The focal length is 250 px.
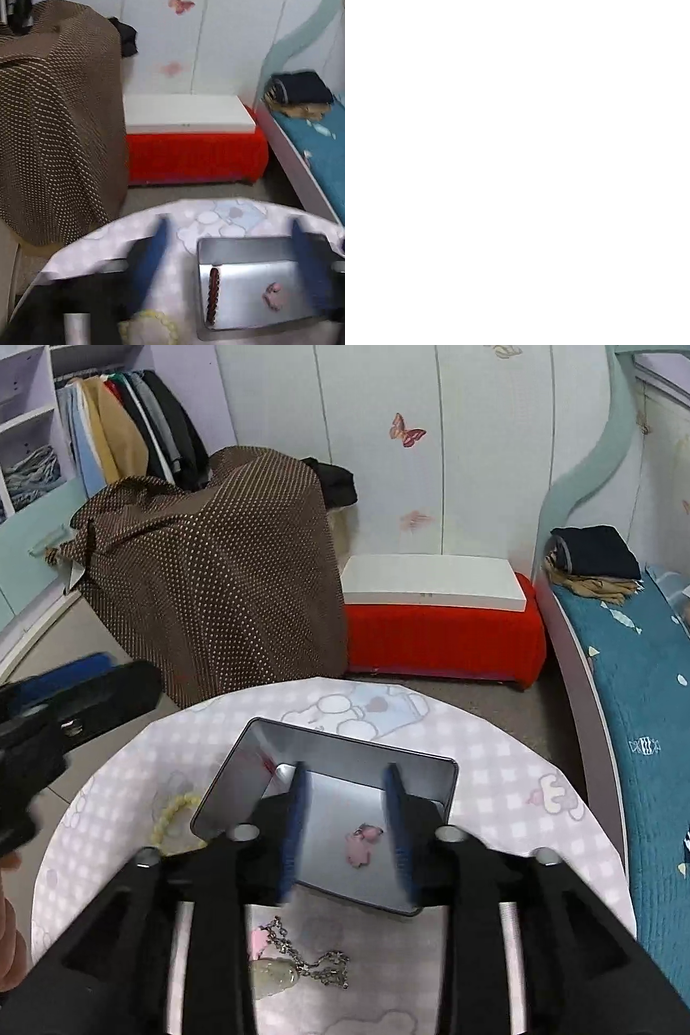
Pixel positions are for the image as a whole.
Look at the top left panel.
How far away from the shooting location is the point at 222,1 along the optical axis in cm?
93.7

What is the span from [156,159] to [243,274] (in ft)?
2.913

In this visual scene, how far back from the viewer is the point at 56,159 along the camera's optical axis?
535mm

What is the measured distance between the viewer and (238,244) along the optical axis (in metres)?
0.236

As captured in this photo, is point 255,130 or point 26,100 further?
point 255,130

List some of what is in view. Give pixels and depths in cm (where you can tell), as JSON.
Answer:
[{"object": "pink charm", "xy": [273, 295], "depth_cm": 23.7}, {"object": "round patterned table", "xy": [229, 216], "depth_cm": 33.0}, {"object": "red bench", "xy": [193, 155], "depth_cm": 112.7}, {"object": "pale yellow bead bracelet", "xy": [148, 337]}, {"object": "grey metal tray", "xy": [248, 245], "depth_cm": 23.8}, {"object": "dark red bead bracelet", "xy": [213, 295]}]

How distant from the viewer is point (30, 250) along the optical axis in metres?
0.923

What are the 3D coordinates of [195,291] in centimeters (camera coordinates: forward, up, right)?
(25.4, -13.4, 2.0)

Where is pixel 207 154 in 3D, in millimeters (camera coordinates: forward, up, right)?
(1126, 86, 163)

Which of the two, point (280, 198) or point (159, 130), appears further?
point (280, 198)

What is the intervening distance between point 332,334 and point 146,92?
4.185 feet

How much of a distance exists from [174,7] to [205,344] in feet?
3.940

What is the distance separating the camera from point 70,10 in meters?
0.691

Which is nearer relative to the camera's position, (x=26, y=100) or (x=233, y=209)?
(x=233, y=209)

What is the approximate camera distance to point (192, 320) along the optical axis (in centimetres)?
22.9

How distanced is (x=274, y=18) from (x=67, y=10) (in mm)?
973

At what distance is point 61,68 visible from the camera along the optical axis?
1.517 ft

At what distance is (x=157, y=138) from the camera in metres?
1.051
